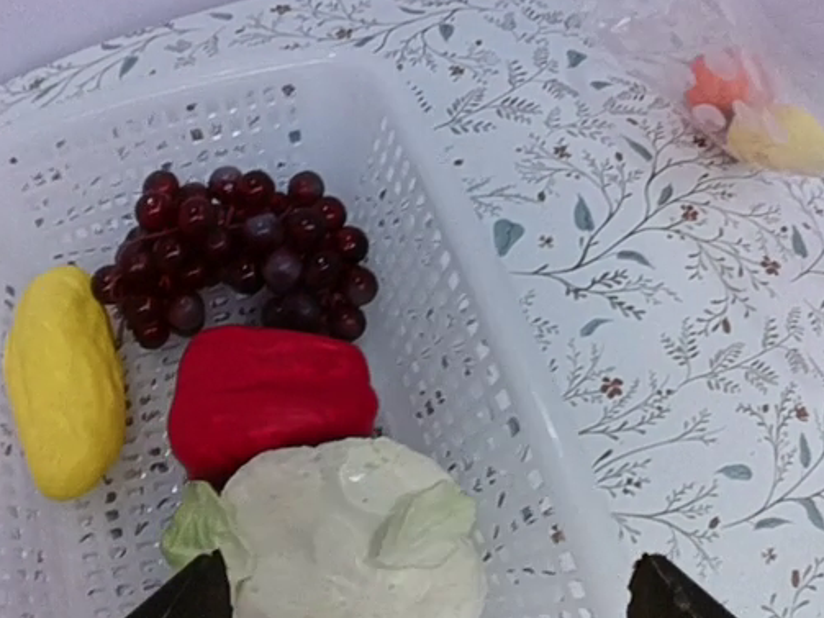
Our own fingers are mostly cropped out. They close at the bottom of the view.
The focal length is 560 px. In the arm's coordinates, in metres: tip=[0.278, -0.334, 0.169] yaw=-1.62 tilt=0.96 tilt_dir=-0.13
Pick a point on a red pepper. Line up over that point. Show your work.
Red pepper: pixel (258, 390)
Where the gripper would land: (400, 589)
Error right in the picture ≈ -0.057 m
Error up in the picture ≈ 0.073 m
Picture right, in the arm's axes = (cos(yaw), sin(yaw)) = (cos(-1.62), sin(-1.62)) = (-0.049, -0.999)
Picture up, in the arm's axes = (-sin(yaw), cos(yaw)) = (0.999, -0.049)
Move = error right × picture right + error up × picture up = -0.057 × (-0.049, -0.999) + 0.073 × (0.999, -0.049) = (0.076, 0.053) m
New position = tip + move = (0.278, -0.334) + (0.076, 0.053) = (0.354, -0.281) m
Length of the move = √(0.076² + 0.053²) = 0.093 m
Lined up before the move (within 0.02 m)? 0.093 ≥ 0.02, so no
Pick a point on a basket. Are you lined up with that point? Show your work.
Basket: pixel (20, 576)
Where the gripper would land: (400, 589)
Error right in the picture ≈ -0.176 m
Error up in the picture ≈ -0.018 m, ignoring height (the point only appears above the landing spot because of the viewpoint)
Picture right, in the arm's axes = (cos(yaw), sin(yaw)) = (cos(-1.62), sin(-1.62)) = (-0.049, -0.999)
Picture up, in the arm's axes = (-sin(yaw), cos(yaw)) = (0.999, -0.049)
Move = error right × picture right + error up × picture up = -0.176 × (-0.049, -0.999) + (-0.018) × (0.999, -0.049) = (-0.009, 0.177) m
New position = tip + move = (0.278, -0.334) + (-0.009, 0.177) = (0.269, -0.157) m
Length of the move = √((-0.009)² + 0.177²) = 0.177 m
Lined up (within 0.02 m)? 0.177 ≥ 0.02, so no
